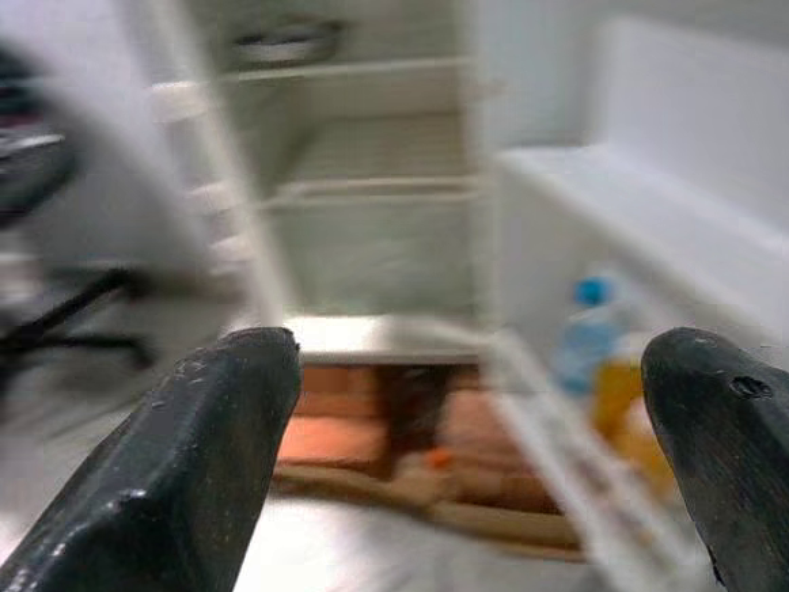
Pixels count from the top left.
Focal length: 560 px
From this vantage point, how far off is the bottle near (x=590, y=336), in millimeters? 510 mm
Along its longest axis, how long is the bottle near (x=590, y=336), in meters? 0.115 m
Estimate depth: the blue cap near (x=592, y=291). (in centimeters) 49.6 cm
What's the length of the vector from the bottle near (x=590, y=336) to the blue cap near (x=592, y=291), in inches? 1.7 in
